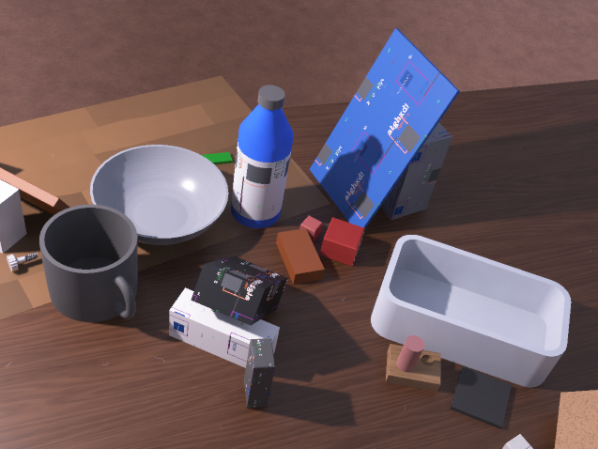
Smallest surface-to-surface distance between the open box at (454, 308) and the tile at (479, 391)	0.5 cm
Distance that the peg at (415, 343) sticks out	4.1 cm
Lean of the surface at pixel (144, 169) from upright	40°
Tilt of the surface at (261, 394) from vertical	0°
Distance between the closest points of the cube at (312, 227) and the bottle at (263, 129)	3.6 cm
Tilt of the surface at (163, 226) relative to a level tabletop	0°
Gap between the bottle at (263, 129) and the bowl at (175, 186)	0.8 cm
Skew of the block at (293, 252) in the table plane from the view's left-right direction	71°
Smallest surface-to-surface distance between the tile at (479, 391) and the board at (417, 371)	1.9 cm
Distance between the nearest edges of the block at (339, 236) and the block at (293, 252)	1.0 cm
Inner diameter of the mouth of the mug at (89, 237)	9.0 cm
